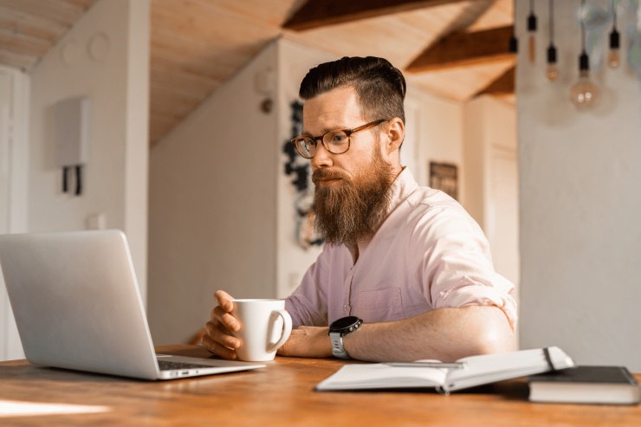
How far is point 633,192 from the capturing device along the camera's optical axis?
3.68m

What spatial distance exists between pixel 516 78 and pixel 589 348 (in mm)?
1420

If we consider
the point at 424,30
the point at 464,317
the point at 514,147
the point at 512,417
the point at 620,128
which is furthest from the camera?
the point at 514,147

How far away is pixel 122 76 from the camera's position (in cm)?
387

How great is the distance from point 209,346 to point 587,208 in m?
2.71

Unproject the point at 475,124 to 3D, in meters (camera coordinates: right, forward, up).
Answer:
(1.37, 6.97, 0.79)

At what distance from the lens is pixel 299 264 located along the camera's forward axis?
511 cm

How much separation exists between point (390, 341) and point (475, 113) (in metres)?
5.77

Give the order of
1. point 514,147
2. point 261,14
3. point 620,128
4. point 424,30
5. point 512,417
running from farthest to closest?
point 514,147, point 424,30, point 261,14, point 620,128, point 512,417

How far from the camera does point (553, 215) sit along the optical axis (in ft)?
12.7

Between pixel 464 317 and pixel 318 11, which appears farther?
pixel 318 11

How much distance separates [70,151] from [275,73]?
1550 millimetres

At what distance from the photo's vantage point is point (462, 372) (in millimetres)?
1067

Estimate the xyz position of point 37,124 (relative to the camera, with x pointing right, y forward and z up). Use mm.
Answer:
(-1526, 4234, 481)

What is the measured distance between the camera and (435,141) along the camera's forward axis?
6570mm

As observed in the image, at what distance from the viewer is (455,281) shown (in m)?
1.53

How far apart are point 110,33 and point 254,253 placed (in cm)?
175

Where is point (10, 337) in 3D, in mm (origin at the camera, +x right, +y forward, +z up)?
(-1614, 4090, -646)

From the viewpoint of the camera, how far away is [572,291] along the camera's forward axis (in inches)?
150

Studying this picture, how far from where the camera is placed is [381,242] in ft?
6.15

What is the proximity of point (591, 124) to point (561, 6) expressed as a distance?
631 mm

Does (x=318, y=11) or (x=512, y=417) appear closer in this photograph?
(x=512, y=417)

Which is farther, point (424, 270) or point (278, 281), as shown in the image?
point (278, 281)
